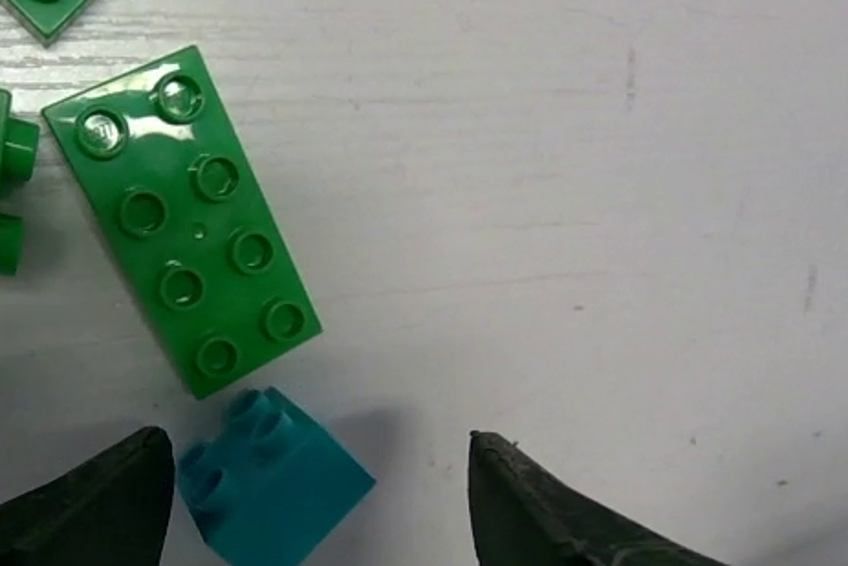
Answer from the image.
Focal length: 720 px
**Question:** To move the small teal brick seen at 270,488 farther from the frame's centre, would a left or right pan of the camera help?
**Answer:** right

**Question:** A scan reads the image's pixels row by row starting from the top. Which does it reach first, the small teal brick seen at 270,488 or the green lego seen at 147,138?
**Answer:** the green lego

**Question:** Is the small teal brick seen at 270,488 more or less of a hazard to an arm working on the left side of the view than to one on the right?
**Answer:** more

